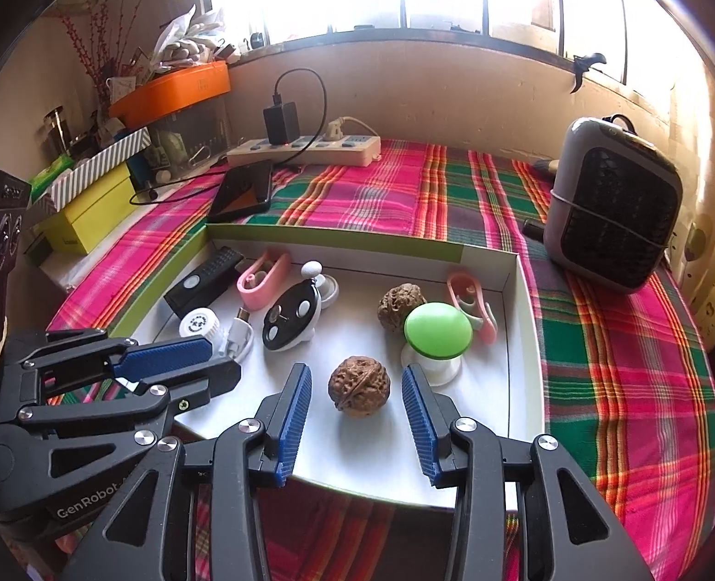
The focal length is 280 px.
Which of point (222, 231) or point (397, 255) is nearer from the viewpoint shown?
point (397, 255)

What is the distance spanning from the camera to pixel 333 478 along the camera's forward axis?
110 mm

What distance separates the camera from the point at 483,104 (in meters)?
0.37

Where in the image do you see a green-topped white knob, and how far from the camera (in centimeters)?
(438, 339), 12.6 centimeters

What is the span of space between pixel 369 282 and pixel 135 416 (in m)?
0.16

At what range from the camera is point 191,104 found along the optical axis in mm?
372

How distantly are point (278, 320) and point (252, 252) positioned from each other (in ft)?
0.30

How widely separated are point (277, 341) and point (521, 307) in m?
0.14

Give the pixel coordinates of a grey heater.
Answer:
[614,208]

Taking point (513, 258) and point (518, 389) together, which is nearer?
point (518, 389)

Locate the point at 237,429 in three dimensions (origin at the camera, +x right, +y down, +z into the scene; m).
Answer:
(-0.036, 0.042, 0.073)

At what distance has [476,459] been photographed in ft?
0.20

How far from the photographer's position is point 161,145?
1.320ft

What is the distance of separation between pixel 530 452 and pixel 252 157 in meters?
0.48

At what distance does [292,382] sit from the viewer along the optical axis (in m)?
0.10

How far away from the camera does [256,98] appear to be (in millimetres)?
473

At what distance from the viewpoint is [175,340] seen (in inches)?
5.00

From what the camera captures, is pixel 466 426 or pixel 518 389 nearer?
pixel 466 426

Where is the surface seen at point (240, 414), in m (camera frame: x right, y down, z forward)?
(-0.064, 0.067, 0.134)
